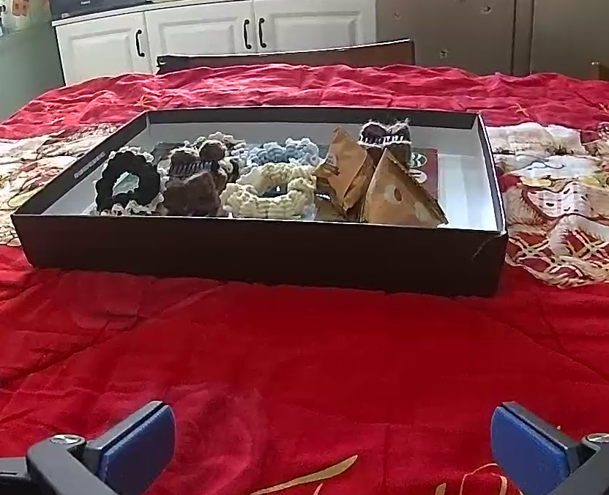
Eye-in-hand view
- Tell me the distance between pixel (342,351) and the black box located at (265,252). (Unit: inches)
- My estimate is 3.0 inches.
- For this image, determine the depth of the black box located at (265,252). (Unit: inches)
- Depth: 12.1 inches.
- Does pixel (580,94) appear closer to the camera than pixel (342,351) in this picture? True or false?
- False.
